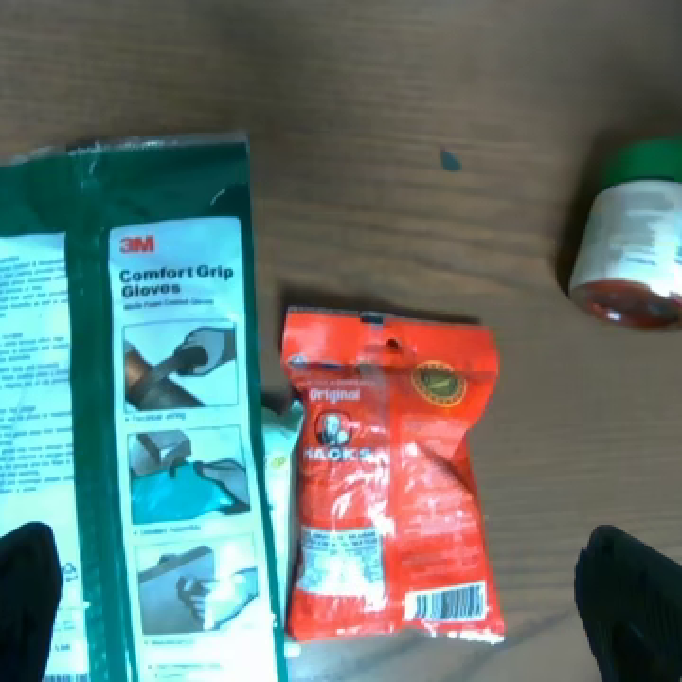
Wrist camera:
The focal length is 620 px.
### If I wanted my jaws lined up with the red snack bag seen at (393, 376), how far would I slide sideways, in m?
0.038 meters right

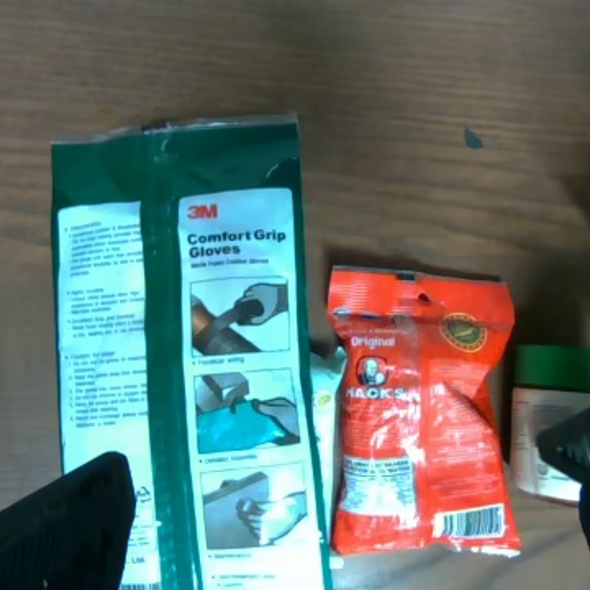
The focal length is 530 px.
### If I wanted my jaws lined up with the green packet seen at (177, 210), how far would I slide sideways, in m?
0.093 meters left

